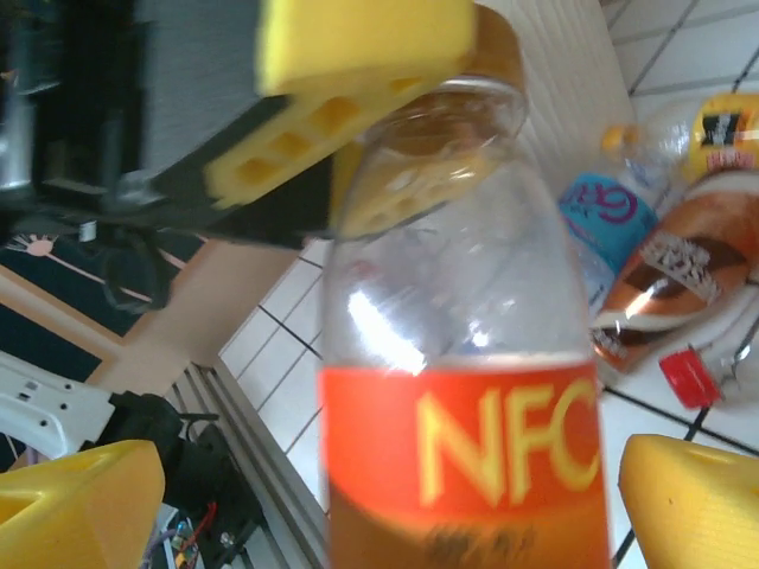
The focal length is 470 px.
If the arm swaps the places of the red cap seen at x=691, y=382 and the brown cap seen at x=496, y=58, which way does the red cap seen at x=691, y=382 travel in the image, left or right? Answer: left
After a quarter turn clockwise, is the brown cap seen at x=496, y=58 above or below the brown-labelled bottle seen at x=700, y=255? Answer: above
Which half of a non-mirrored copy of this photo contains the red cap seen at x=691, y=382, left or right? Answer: right
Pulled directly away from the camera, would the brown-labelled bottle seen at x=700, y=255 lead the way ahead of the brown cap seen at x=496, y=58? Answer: yes
